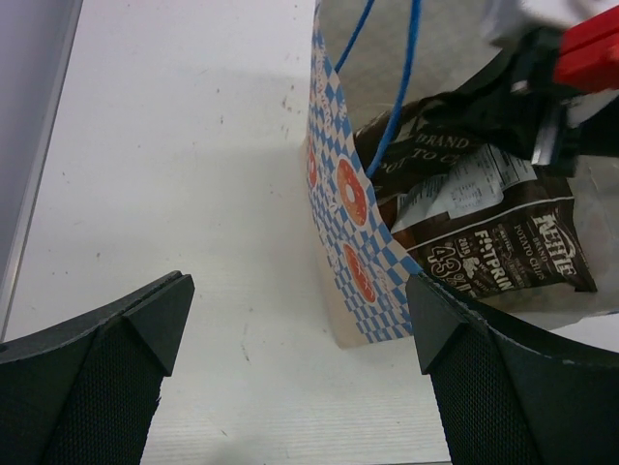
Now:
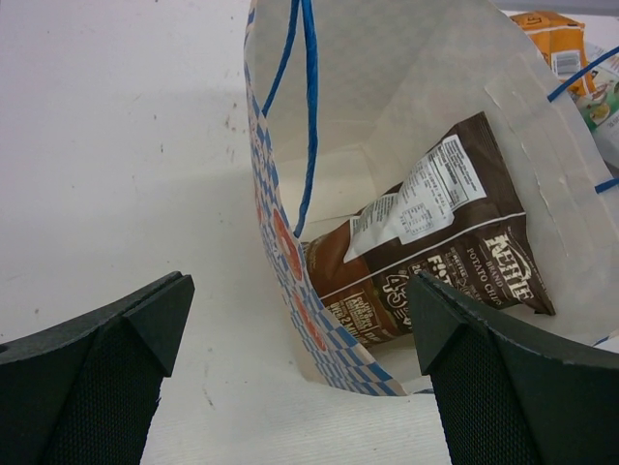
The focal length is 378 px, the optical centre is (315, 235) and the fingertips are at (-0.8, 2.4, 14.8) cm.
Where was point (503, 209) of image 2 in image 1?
[552, 192]
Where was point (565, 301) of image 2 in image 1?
[608, 279]
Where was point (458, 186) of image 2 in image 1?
[510, 168]
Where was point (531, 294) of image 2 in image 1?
[574, 271]
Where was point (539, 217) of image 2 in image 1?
[587, 201]
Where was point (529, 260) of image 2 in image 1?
[574, 240]
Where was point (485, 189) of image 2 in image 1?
[536, 172]
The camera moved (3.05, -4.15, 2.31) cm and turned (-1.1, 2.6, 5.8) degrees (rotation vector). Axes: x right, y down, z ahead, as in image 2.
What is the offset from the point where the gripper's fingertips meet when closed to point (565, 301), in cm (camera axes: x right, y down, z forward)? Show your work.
Same point in image 1: (608, 279)
Lens distortion: small
Without the rotation = (608, 279) rotated by (1.1, -2.6, -5.8) degrees = (584, 242)
Disparity in y = 242 - 301 = -59 px
Pixels from centre = 242 - 235 = 7 px
Depth = (focal length * move down - pixels from centre * move ahead) / disparity = (378 * (-4.15) - 7 * 2.31) / (-59) = (-1568.7 - 16.17) / (-59) = -1584.87 / (-59) = 26.9 cm
Right of the camera: about 18.0 cm
Down from the camera: about 4.8 cm
Offset = (right, down, depth) - fingertips = (18.0, 4.8, 26.9) - (-0.8, 2.4, 14.8) = (18.8, 2.4, 12.1) cm
If I closed now, would that point be between the fingertips? no
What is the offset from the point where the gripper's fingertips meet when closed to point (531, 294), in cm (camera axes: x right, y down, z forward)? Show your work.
Same point in image 1: (574, 271)
Lens distortion: small
Without the rotation = (574, 271) rotated by (1.1, -2.6, -5.8) degrees = (551, 238)
Disparity in y = 238 - 294 = -56 px
Pixels from centre = 238 - 235 = 3 px
Depth = (focal length * move down - pixels from centre * move ahead) / disparity = (378 * (-4.15) - 3 * 2.31) / (-56) = (-1568.7 - 6.93) / (-56) = -1575.63 / (-56) = 28.1 cm
Right of the camera: about 16.2 cm
Down from the camera: about 4.5 cm
Offset = (right, down, depth) - fingertips = (16.2, 4.5, 28.1) - (-0.8, 2.4, 14.8) = (17.0, 2.1, 13.3) cm
If I closed now, would that point be between the fingertips? no
